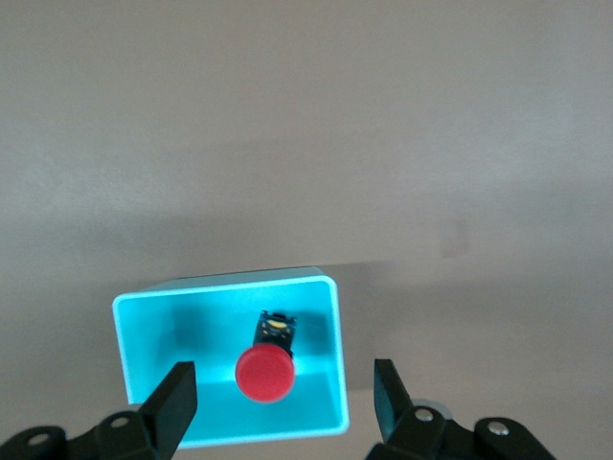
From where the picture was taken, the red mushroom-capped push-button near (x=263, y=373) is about 23 centimetres away.
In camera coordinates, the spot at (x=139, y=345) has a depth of 26 centimetres.
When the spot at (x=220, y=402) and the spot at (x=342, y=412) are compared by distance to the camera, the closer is the spot at (x=342, y=412).
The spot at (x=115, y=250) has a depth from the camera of 30 centimetres.
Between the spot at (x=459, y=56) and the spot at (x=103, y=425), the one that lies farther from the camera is the spot at (x=459, y=56).
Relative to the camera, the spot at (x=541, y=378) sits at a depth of 32 centimetres.
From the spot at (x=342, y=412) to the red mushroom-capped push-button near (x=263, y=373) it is 6 centimetres.
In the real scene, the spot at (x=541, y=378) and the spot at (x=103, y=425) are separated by 34 centimetres, point to point.
